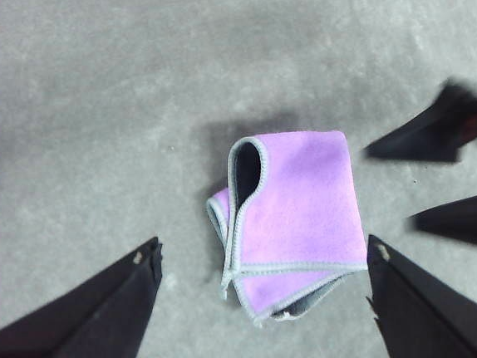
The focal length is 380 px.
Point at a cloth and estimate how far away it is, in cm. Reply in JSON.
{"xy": [284, 217], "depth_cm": 30.3}
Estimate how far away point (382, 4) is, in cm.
42.0
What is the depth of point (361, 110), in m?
0.38
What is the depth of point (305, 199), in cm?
31.3
